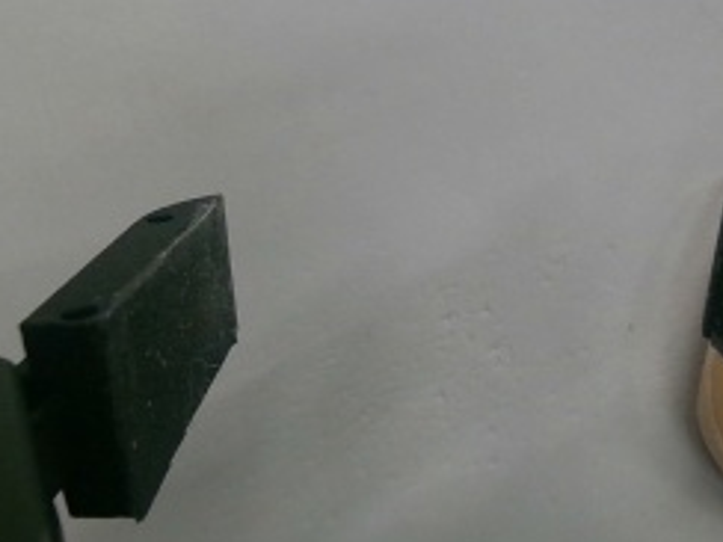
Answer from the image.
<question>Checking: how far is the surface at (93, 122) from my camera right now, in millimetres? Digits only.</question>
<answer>163</answer>
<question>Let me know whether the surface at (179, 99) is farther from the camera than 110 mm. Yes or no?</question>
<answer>yes</answer>
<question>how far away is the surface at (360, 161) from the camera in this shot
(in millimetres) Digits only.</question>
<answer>163</answer>
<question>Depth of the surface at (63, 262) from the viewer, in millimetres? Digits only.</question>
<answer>148</answer>
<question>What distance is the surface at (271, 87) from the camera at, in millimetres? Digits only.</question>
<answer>170</answer>
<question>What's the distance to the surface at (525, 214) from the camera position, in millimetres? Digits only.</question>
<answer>159</answer>
